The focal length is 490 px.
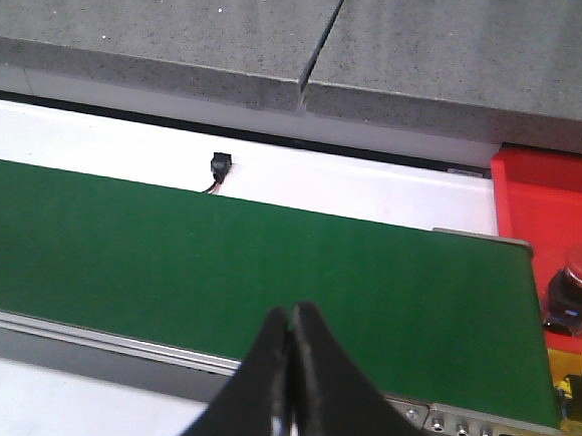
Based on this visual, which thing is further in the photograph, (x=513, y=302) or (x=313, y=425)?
(x=513, y=302)

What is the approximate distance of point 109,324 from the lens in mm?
336

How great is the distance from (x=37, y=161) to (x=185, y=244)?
28.8cm

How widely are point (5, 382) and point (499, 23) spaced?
2.203 feet

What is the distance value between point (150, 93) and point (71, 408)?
37.2 cm

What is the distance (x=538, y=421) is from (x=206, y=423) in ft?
0.96

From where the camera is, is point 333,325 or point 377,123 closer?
point 333,325

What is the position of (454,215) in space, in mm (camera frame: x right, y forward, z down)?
(171, 521, -2)

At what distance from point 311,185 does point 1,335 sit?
0.32m

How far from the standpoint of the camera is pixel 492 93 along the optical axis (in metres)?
0.52

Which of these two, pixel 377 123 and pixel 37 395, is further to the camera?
pixel 377 123

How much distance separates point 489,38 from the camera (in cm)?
61.1

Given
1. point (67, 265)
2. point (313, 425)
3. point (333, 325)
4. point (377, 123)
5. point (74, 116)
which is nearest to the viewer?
point (313, 425)

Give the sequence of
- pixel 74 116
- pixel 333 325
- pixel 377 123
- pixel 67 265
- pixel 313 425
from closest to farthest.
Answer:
pixel 313 425
pixel 333 325
pixel 67 265
pixel 377 123
pixel 74 116

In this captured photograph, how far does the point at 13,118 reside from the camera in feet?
2.06

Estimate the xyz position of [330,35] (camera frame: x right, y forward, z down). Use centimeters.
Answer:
(4.9, 60.5, -22.4)

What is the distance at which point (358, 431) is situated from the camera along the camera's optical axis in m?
0.07

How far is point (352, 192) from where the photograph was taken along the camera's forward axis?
543 mm

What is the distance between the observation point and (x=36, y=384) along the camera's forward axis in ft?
1.24

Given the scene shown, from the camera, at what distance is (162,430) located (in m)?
0.36

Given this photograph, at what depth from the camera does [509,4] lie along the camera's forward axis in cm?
69.2

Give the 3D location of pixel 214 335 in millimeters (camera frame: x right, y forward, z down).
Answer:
(-51, 332, 78)

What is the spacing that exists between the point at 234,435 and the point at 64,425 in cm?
35.1
